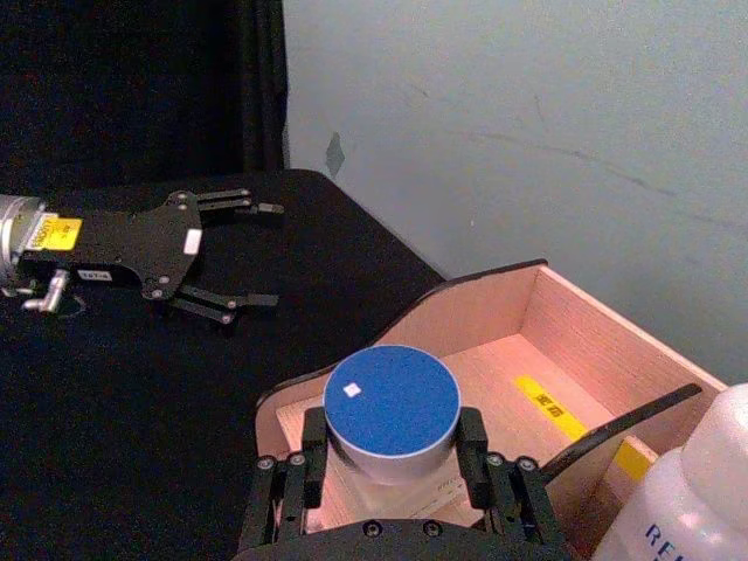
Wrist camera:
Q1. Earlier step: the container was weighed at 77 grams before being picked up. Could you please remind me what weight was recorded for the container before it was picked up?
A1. 77 grams.

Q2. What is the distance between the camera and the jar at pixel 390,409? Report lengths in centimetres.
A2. 15.1 centimeters

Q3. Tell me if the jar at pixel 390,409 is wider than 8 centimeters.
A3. no

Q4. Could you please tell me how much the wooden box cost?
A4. Can't tell from the photo.

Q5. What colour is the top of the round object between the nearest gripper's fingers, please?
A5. Blue, with a small white mark.

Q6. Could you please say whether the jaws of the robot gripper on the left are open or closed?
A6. The jaws of the gripper on the left are open.

